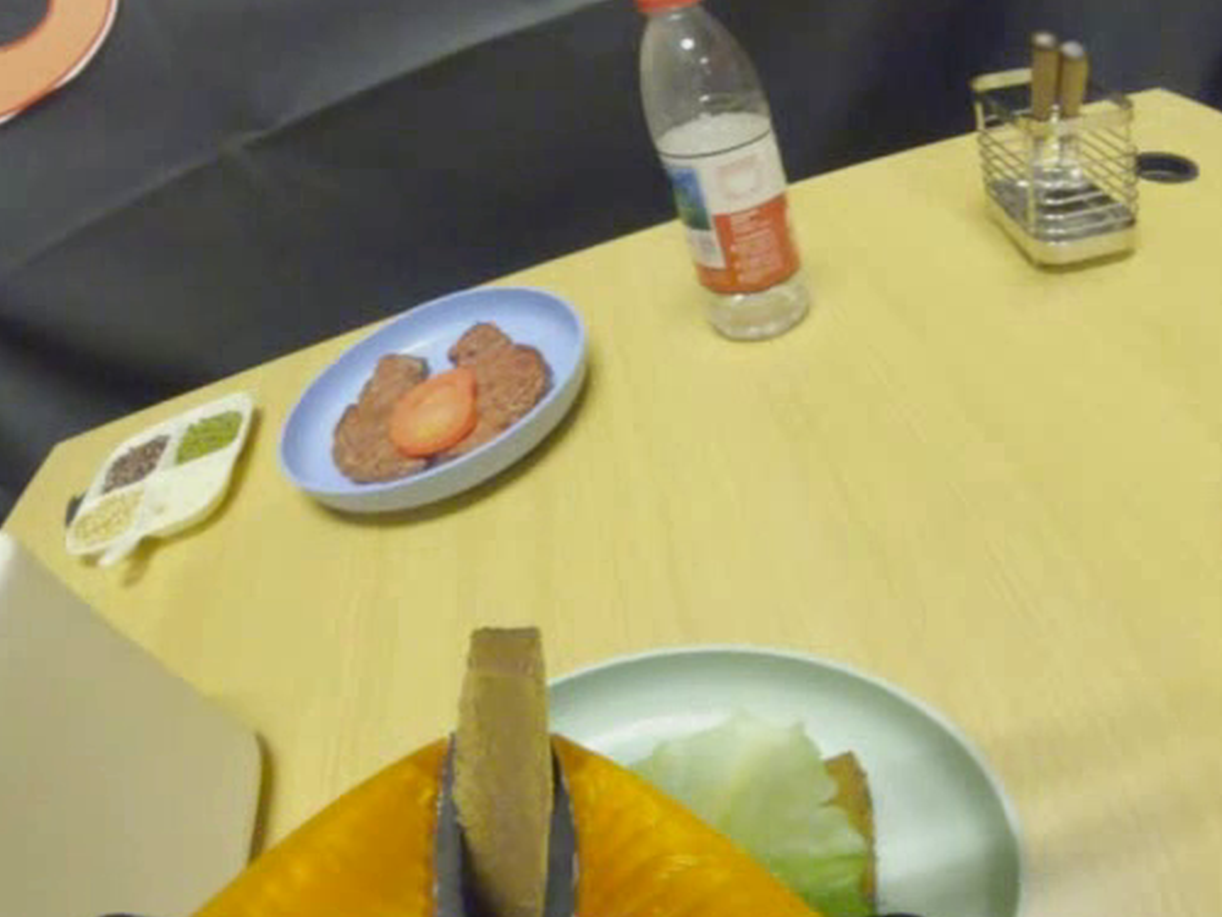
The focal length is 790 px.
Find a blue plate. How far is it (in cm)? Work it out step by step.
Location: (534, 314)
Endpoints: (288, 476), (583, 328)
Span in pixels = sqrt((583 - 288)^2 + (476 - 328)^2) = 330 px
Real span ≈ 21.4 cm
Distance = focal length * real span / span in pixels = 790 * 21.4 / 330 = 51.2 cm
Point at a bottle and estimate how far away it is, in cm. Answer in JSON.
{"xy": [697, 81], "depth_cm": 36.0}
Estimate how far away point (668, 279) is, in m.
0.56
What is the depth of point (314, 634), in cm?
37.0
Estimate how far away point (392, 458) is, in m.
0.46
